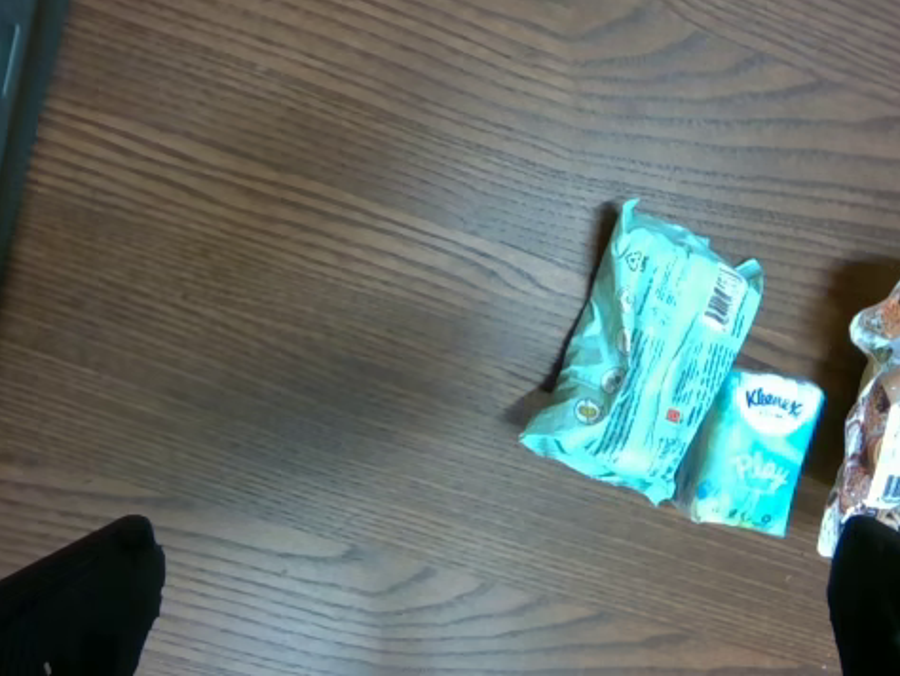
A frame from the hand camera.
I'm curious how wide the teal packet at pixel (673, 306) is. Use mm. approximately 69 mm
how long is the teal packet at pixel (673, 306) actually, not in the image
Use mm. approximately 119 mm
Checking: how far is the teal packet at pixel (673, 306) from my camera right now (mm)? approximately 273 mm
